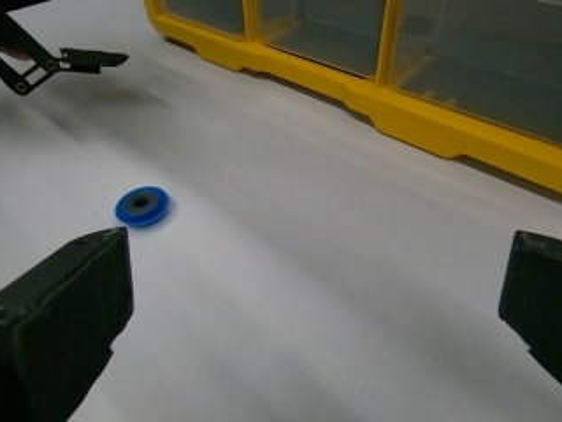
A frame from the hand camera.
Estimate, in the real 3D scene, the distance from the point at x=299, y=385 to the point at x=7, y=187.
About 21.9 centimeters
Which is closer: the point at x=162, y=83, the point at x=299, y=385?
The point at x=299, y=385
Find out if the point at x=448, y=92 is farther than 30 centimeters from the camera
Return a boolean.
False
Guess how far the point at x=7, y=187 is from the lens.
About 23.9 centimeters
